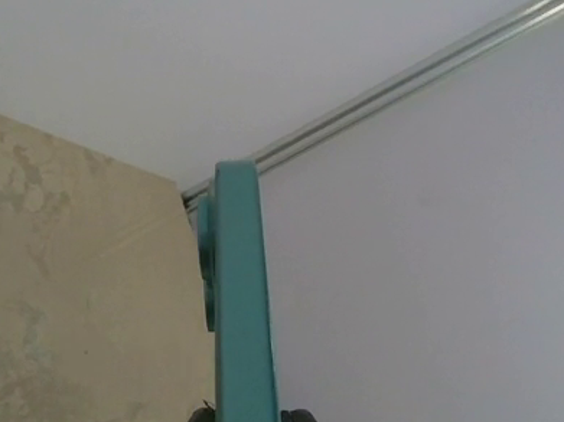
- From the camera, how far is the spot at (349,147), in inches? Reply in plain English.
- 34.9 inches or so.
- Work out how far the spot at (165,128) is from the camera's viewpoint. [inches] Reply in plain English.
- Around 29.6 inches.
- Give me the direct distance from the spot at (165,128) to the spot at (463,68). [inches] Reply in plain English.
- Around 17.3 inches, point to point.
